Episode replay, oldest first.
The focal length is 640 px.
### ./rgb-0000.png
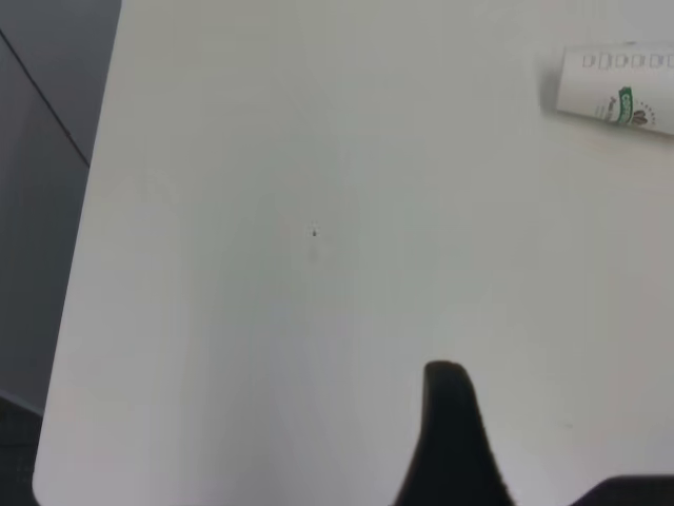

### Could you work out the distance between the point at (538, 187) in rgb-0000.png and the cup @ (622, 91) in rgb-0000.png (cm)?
roughly 10.9 cm

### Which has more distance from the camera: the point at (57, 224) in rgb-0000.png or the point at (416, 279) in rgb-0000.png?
the point at (57, 224) in rgb-0000.png

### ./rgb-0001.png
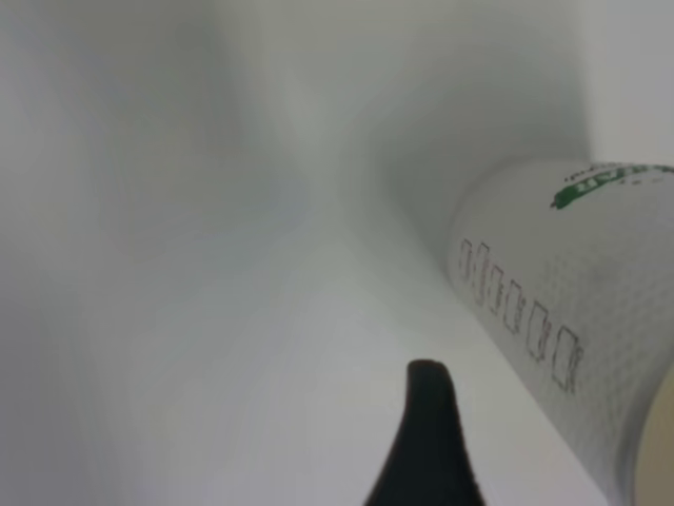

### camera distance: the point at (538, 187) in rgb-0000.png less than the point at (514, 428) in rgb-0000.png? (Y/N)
N

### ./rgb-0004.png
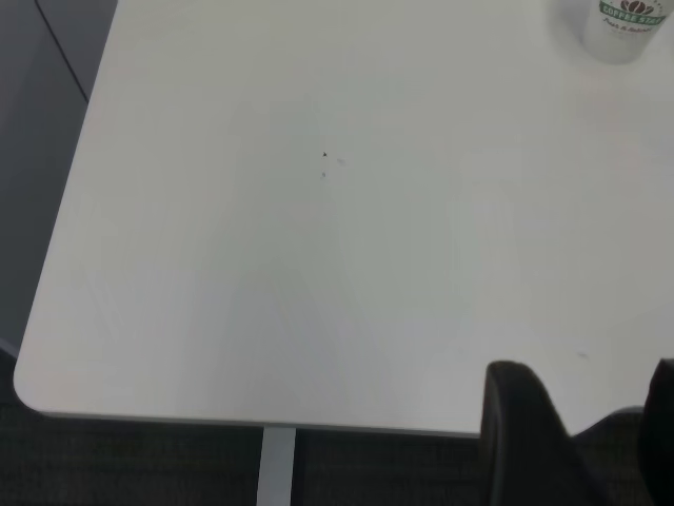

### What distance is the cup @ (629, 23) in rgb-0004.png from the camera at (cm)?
roughly 56.4 cm

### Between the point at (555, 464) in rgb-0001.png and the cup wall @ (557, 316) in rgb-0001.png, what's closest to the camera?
the cup wall @ (557, 316) in rgb-0001.png

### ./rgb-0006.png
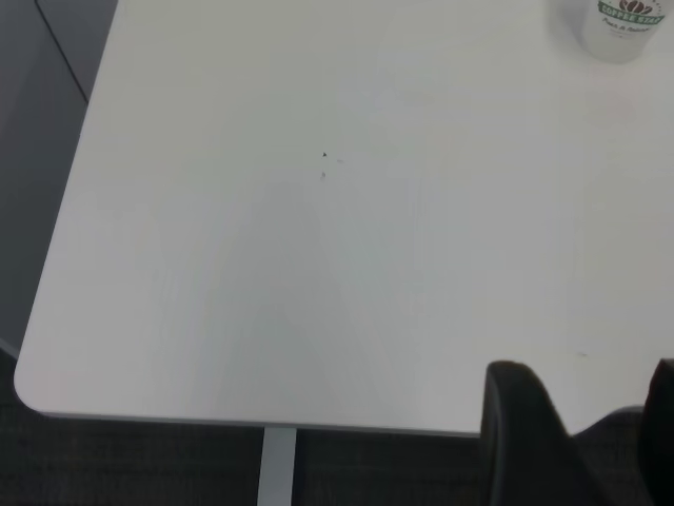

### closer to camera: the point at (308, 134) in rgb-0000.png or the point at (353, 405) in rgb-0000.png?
the point at (353, 405) in rgb-0000.png

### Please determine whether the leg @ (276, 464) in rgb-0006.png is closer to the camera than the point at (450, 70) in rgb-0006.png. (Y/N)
N

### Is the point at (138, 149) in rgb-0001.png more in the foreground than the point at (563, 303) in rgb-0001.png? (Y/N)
N

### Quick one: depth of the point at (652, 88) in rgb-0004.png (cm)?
roughly 59.7 cm

